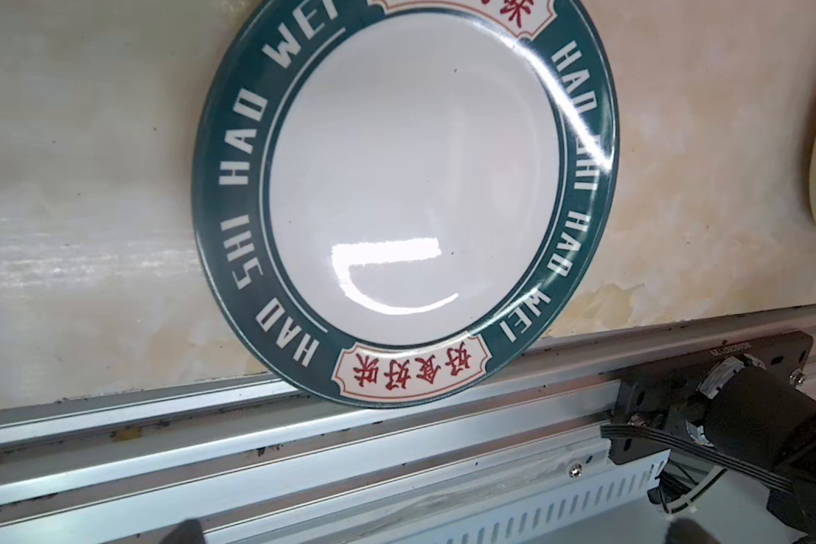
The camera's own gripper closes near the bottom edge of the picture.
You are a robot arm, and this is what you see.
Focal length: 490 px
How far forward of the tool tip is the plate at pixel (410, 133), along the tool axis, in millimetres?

137 millimetres.

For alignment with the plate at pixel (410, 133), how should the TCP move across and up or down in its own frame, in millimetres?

Left 8 millimetres, up 41 millimetres.

